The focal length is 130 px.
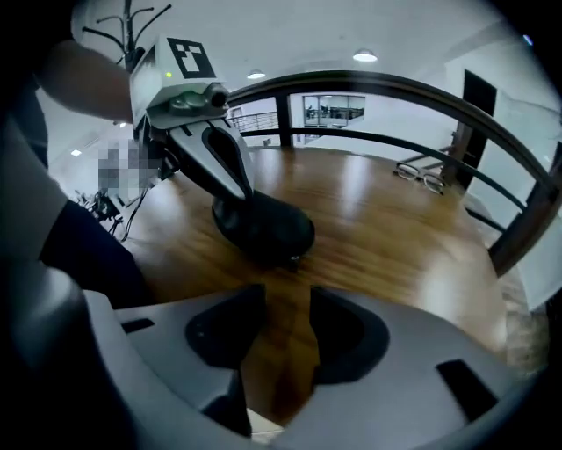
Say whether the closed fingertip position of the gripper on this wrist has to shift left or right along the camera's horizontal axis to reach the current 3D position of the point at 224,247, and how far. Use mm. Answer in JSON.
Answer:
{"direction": "left", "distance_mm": 74}

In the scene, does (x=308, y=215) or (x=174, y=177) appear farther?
(x=174, y=177)

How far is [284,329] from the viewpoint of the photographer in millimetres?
95

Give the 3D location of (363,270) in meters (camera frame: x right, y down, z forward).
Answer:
(0.085, 0.054, 0.126)

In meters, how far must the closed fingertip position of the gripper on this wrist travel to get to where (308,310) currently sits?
0.040

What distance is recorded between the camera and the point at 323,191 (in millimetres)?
241

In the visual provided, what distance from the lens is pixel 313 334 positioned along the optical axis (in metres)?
0.090

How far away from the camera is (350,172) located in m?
0.293

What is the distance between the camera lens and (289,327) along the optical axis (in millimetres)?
96

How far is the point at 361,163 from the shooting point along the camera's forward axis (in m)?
0.338

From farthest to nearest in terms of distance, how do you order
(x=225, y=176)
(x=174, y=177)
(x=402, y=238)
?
1. (x=174, y=177)
2. (x=402, y=238)
3. (x=225, y=176)

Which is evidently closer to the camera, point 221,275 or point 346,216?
point 221,275

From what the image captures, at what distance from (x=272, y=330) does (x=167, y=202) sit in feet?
1.291

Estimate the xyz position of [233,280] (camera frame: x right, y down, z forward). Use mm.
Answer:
(-56, 65, 131)

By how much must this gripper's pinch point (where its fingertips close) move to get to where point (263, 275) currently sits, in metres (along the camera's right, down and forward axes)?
(-0.016, 0.006, 0.028)

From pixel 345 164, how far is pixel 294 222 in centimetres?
30.4

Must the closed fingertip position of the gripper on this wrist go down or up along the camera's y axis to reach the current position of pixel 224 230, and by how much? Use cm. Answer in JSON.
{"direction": "up", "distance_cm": 4.2}

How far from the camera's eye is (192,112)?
0.094m

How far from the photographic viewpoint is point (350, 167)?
31.6cm

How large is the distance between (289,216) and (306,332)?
0.104 metres

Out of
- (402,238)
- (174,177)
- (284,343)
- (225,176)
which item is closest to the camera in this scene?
(284,343)

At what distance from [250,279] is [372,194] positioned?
248 millimetres

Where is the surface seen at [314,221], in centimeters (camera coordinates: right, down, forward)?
(4.2, 0.2, 18.6)

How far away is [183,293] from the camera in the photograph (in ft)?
0.391

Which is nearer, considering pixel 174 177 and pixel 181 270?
pixel 181 270

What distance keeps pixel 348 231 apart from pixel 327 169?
0.206 m

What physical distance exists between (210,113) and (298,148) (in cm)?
43.2
